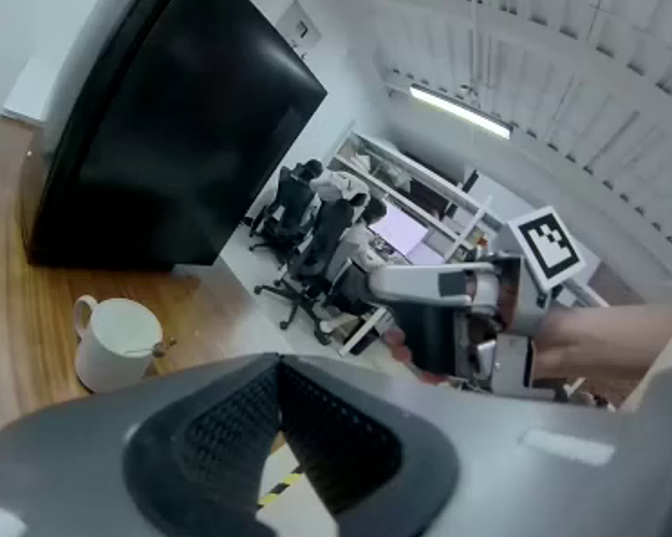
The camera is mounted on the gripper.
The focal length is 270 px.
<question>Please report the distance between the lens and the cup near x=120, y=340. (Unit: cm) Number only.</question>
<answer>22.3</answer>
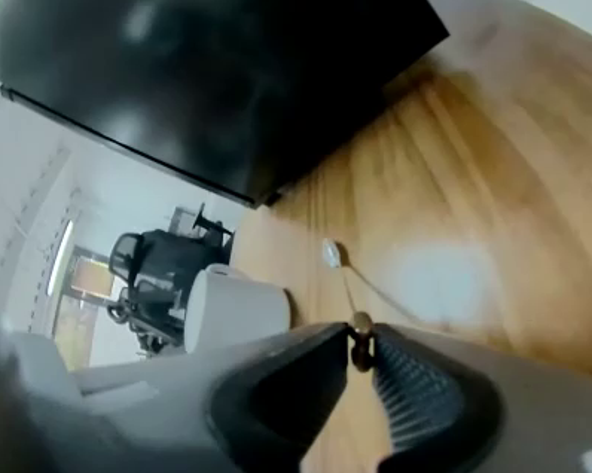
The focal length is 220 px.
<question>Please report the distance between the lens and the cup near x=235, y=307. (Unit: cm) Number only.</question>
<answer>20.3</answer>
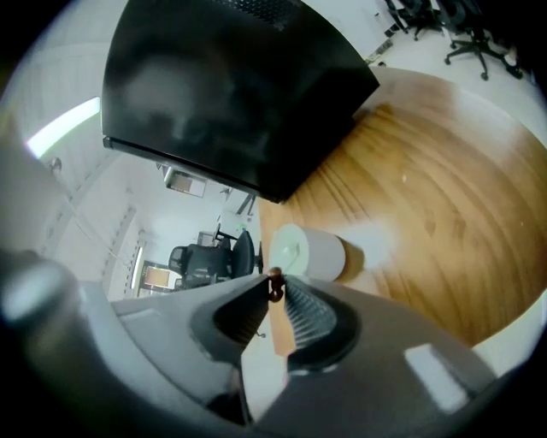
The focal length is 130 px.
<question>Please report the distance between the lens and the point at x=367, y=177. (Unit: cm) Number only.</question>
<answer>18.0</answer>
